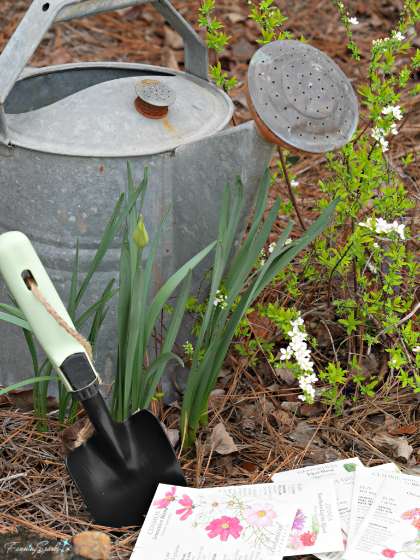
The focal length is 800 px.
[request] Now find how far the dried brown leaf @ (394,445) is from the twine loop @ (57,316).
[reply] About 12.9 inches
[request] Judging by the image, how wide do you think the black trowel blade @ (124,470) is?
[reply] About 3.3 inches
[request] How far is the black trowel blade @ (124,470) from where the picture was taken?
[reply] About 24.3 inches
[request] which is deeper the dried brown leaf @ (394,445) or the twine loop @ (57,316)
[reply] The dried brown leaf
